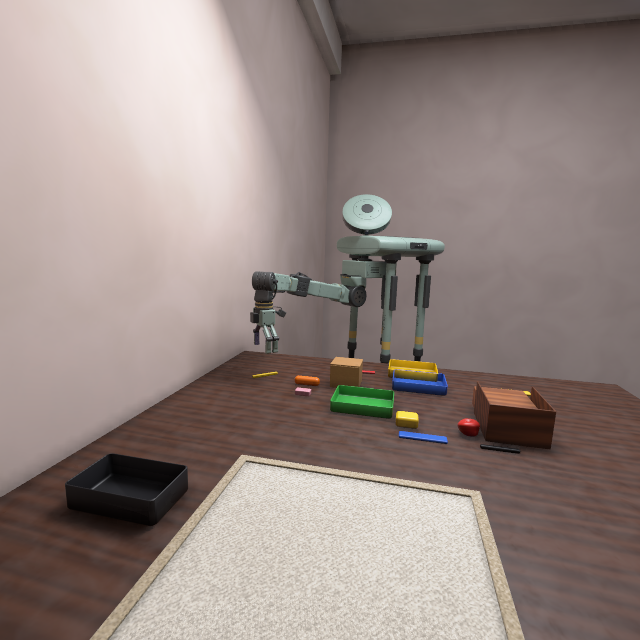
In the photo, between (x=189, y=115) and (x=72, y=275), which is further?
(x=189, y=115)

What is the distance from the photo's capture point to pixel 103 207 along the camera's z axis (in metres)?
0.89

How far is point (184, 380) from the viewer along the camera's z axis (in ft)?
4.17

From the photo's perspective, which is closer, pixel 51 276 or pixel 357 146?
pixel 51 276

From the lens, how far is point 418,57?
2921 mm

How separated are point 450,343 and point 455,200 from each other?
1.18 meters

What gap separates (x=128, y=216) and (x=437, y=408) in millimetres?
1019

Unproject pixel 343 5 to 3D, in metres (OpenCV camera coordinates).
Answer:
(0.158, -2.108, 2.536)

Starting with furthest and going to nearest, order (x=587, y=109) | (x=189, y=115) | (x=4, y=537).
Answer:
(x=587, y=109)
(x=189, y=115)
(x=4, y=537)

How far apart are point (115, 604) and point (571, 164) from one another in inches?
138.19

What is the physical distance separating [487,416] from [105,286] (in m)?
0.99

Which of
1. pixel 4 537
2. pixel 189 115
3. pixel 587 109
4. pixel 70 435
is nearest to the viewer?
pixel 4 537

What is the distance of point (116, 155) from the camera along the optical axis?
91.3 centimetres

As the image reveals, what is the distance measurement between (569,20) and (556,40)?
0.393ft

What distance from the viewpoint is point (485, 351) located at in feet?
10.44

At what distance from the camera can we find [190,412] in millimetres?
1076

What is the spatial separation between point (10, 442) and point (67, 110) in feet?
2.19

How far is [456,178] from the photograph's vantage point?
9.863 ft

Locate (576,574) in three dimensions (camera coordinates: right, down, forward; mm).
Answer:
(382, 379, 564)

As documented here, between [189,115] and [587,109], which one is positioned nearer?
[189,115]

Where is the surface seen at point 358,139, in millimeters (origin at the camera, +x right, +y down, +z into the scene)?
(317, -1488, 3119)

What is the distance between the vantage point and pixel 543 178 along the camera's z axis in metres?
2.87

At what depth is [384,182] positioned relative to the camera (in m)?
3.13
